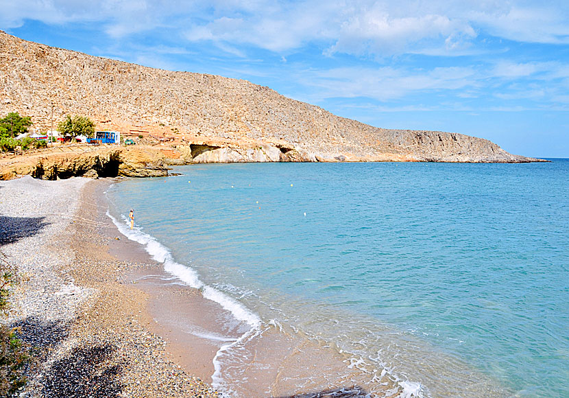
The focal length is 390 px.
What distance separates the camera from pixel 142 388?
17.1 ft

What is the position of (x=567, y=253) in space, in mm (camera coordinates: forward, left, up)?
(13781, -9954, -1918)

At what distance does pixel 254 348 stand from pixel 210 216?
1346 cm

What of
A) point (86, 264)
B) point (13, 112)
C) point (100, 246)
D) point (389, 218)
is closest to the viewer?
point (86, 264)

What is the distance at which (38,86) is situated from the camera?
230 feet

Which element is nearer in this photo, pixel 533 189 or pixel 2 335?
pixel 2 335

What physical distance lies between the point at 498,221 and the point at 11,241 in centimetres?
2079

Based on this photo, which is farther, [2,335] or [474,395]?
[474,395]

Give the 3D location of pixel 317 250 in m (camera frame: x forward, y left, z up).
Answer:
(13.48, -1.15, -1.78)

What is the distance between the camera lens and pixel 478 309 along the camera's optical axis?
28.7ft

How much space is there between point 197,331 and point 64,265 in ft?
16.6

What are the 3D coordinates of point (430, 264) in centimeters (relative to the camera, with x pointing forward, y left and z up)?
(1209, -450, -202)

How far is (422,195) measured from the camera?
106 feet

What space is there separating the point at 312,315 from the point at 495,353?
339 cm

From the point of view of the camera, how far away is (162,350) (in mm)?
6309

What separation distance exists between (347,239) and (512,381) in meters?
9.29

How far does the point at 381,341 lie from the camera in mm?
7184

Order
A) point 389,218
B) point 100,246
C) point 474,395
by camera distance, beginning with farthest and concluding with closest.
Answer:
point 389,218 → point 100,246 → point 474,395

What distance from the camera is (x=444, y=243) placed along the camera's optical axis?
49.2ft

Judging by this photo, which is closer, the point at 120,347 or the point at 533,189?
the point at 120,347

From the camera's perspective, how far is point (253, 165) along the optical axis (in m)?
72.4

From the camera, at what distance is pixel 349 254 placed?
13047 mm

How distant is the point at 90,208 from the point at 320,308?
52.5 feet
